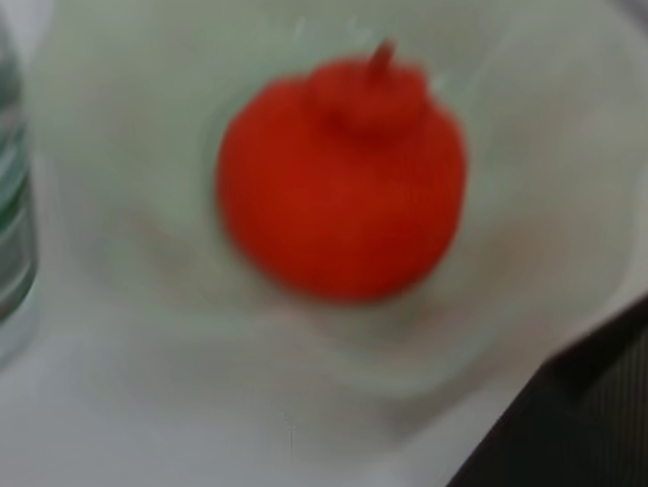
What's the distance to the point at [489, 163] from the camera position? 15.4 inches
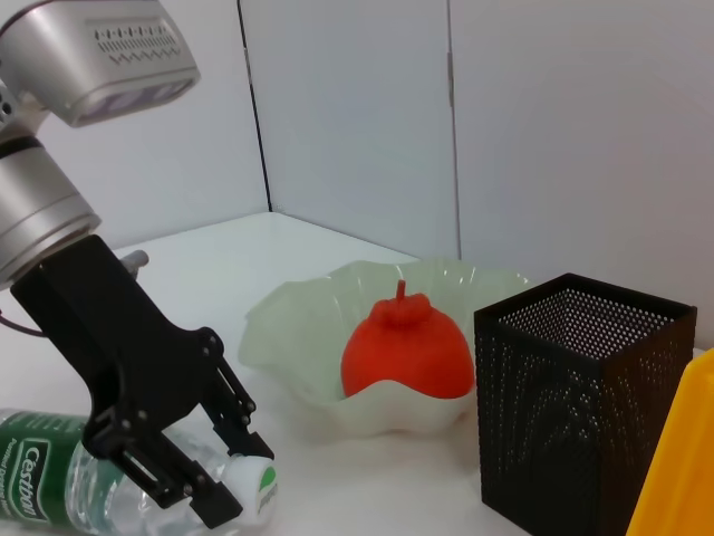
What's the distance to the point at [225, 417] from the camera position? 13.8 inches
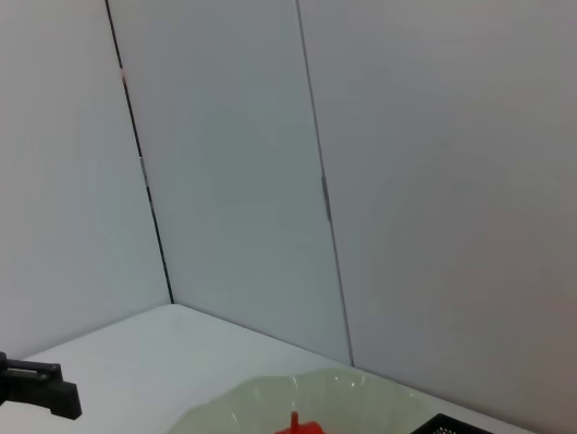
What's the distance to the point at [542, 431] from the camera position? 21.3 inches
